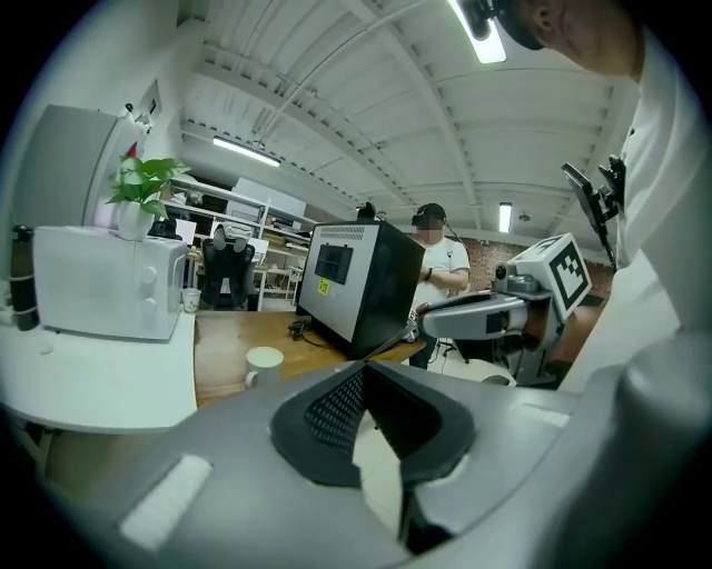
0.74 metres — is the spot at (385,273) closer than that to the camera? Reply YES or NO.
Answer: YES
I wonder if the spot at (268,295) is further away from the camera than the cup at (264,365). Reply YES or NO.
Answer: YES
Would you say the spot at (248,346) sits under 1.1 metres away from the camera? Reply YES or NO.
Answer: YES
